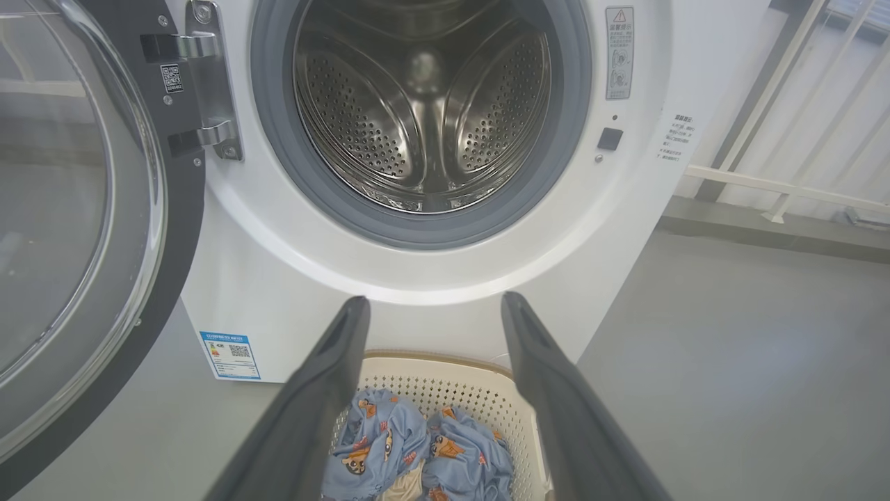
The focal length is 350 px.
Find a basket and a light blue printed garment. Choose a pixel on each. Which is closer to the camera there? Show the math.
Basket: pixel (443, 381), depth ≈ 51.3 cm
Light blue printed garment: pixel (468, 468), depth ≈ 42.6 cm
Comparison: 42.6 < 51.3
Answer: light blue printed garment
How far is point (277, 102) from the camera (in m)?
0.32
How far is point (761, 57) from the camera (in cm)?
107.0
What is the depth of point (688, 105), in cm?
33.3
